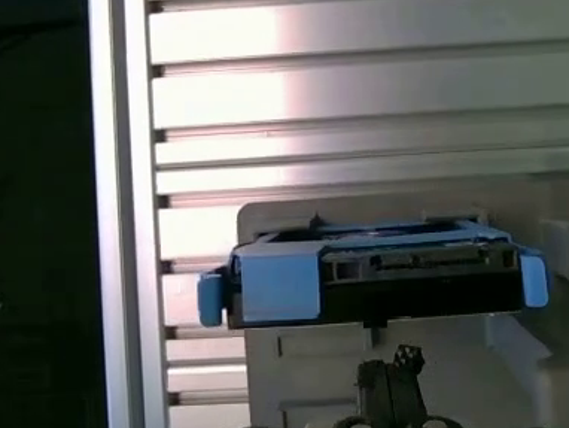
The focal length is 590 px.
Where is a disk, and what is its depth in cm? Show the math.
Location: (382, 275)
Edge pixels: (203, 274), (545, 274)
Span in pixels = 545 − 203 = 342 px
Actual span ≈ 11.3 cm
Depth = focal length × actual span / span in pixels = 590 × 11.3 / 342 = 19.5 cm
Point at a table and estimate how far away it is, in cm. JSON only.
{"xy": [471, 15], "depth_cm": 35.5}
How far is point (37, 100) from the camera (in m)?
1.17
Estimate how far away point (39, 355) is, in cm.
115.0
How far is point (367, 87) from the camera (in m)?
0.36
